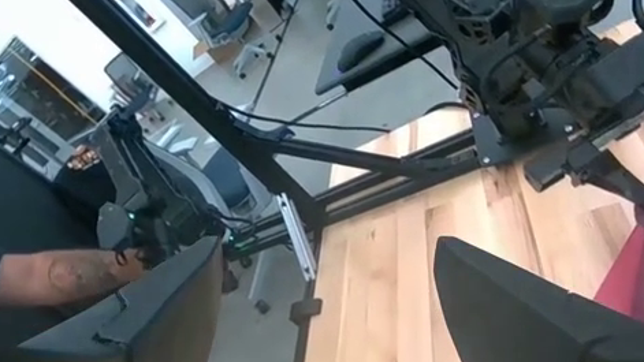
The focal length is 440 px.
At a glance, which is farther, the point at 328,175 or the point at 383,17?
the point at 383,17

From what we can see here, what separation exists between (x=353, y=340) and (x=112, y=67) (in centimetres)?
489.7

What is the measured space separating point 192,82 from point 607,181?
516 mm

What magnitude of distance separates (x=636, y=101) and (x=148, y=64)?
553mm

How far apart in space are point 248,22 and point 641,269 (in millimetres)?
5344

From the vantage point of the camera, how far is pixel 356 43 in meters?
1.028

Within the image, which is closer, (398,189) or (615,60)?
(615,60)

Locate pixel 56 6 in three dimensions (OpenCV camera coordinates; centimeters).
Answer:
(-270.4, -178.5, 428.5)

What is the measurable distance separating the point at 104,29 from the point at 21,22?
4814 millimetres

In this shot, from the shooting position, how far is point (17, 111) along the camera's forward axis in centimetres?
435.1

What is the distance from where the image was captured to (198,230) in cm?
87.0

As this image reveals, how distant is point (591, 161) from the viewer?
369mm

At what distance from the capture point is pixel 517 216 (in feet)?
1.916

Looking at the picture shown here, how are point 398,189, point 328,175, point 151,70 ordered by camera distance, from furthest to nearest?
point 328,175 → point 398,189 → point 151,70

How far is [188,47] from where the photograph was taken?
16.847ft

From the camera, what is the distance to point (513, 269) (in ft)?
0.289

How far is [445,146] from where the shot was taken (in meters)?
0.726

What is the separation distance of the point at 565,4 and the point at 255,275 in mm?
2147

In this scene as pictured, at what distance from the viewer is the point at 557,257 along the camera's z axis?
517mm

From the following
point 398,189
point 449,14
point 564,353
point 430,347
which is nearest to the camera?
point 564,353

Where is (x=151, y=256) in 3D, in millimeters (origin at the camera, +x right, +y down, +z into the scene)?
(-295, 129, 740)

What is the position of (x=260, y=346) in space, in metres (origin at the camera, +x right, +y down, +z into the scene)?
(-0.280, 0.745, 1.974)

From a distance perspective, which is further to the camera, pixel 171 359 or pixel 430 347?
pixel 430 347
